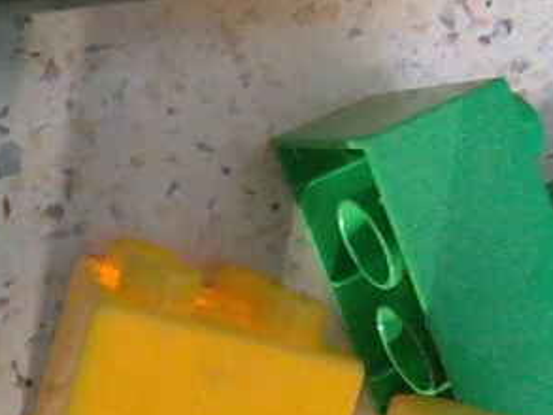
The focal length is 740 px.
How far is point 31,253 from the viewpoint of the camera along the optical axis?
0.337 feet

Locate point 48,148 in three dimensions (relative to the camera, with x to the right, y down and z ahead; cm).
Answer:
(-3.3, -0.9, 10.2)

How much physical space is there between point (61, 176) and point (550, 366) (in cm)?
6.7

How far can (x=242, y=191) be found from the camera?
11.2cm

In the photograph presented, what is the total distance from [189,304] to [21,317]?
3.2cm

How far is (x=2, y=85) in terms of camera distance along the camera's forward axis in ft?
0.326

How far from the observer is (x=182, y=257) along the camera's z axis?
0.360ft

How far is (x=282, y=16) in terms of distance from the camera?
0.112 metres

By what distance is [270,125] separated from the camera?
0.113m

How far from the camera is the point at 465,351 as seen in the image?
0.090 metres

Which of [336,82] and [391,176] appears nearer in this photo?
[391,176]

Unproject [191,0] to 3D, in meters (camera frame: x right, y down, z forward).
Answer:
(-0.013, -0.031, 0.107)

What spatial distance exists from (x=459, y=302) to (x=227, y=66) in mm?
47

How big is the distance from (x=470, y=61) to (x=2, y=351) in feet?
0.280

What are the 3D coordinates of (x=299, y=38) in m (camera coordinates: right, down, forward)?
(0.003, -0.026, 0.113)

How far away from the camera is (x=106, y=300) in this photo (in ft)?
0.254

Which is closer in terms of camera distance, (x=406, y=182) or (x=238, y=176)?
(x=406, y=182)

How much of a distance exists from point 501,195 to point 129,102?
0.169 feet

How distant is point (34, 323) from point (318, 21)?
6.2 centimetres

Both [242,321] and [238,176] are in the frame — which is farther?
[238,176]

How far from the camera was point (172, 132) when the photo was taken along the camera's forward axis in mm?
108
